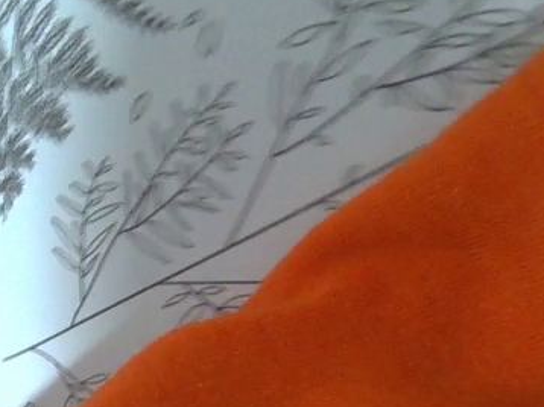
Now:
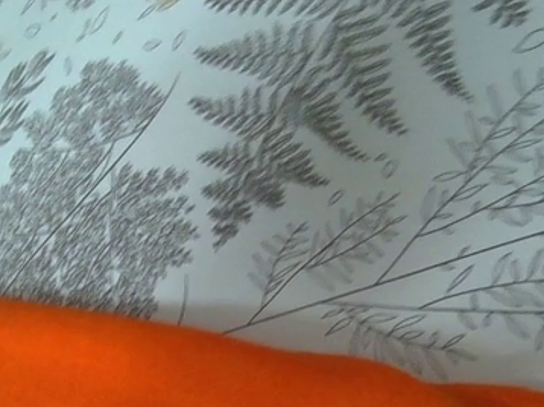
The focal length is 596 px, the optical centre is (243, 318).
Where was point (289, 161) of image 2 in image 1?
[60, 55]
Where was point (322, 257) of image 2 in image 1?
[143, 211]
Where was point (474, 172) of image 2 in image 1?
[348, 19]
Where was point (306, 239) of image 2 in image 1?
[114, 184]
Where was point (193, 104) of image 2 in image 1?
out of view
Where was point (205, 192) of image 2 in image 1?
out of view
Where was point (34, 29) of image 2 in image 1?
out of view
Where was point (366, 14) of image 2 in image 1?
out of view
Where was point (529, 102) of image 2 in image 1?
out of view
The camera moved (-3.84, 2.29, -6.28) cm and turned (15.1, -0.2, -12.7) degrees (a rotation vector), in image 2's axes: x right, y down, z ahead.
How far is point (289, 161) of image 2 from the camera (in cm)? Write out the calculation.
Same point in image 1: (60, 55)
Lens distortion: small
Without the rotation = (60, 55) rotated by (-15.1, 0.2, 12.7) degrees = (118, 196)
Disparity in x = 118 - 289 = -171 px
Pixels from centre = 118 - 243 = -125 px
Depth = (focal length · move right - pixels from centre · move ahead) / disparity = (596 · (-3.84) - (-125) · (-6.28)) / (-171) = (-2288.64 - 785) / (-171) = -3073.64 / (-171) = 18.0 cm
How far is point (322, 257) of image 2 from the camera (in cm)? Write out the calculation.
Same point in image 1: (143, 211)
Lens distortion: small
Without the rotation = (143, 211) rotated by (-15.1, 0.2, 12.7) degrees = (155, 349)
Disparity in x = 155 - 322 = -167 px
Pixels from centre = 155 - 243 = -88 px
Depth = (focal length · move right - pixels from centre · move ahead) / disparity = (596 · (-3.84) - (-88) · (-6.28)) / (-167) = (-2288.64 - 552.64) / (-167) = -2841.28 / (-167) = 17.0 cm
